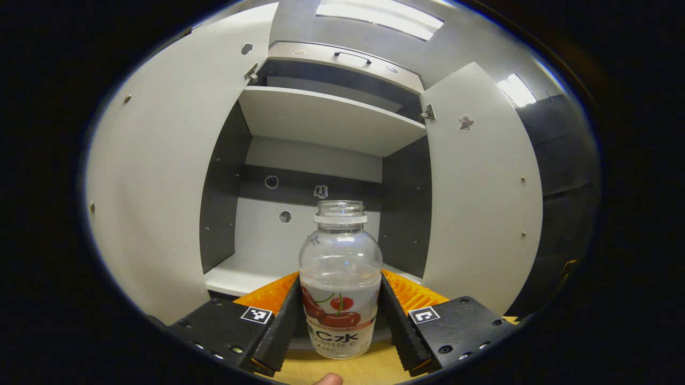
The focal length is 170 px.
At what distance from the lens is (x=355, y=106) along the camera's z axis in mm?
327

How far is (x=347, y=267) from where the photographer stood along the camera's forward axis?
9.5 cm

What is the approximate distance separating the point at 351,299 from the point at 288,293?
0.046 meters

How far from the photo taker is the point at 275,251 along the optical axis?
0.478 m

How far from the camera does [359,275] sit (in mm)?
94

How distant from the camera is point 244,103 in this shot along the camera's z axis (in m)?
0.290

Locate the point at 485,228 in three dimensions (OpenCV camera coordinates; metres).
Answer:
(0.235, 0.062, 0.217)

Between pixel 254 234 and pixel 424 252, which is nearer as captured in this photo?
pixel 424 252

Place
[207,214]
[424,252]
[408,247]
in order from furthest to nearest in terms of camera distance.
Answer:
[408,247], [424,252], [207,214]

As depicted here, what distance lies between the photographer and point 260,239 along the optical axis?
46.5 cm

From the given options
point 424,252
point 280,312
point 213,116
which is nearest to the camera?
point 280,312

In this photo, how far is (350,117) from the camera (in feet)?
1.231

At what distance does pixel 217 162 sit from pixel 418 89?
1.897ft

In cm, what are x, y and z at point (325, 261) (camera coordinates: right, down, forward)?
(-1.3, 4.5, 9.8)

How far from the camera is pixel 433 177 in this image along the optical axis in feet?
1.189

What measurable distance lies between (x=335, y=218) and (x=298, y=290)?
0.071 m

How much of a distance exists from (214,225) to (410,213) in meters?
0.474

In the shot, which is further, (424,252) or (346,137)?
(346,137)

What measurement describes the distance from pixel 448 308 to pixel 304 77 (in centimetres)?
57.9

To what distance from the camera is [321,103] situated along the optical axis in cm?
32.0

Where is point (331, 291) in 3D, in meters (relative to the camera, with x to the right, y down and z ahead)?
(-0.009, 0.065, 0.089)

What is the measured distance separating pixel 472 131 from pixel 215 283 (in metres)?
0.590

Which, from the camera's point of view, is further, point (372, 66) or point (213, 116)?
point (372, 66)
